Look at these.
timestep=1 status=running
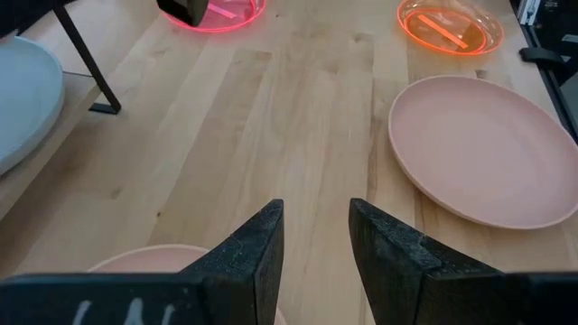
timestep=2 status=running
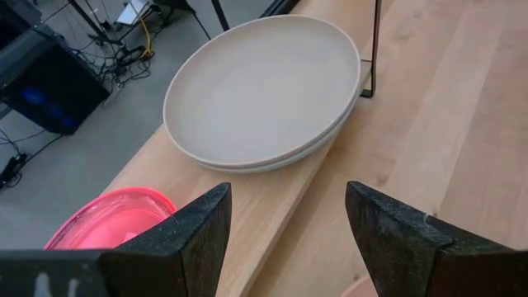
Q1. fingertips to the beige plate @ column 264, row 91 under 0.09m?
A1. no

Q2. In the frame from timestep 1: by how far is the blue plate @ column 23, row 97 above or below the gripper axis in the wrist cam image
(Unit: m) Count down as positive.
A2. -0.025

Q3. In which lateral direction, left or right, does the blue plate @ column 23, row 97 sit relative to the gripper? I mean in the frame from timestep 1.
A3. left

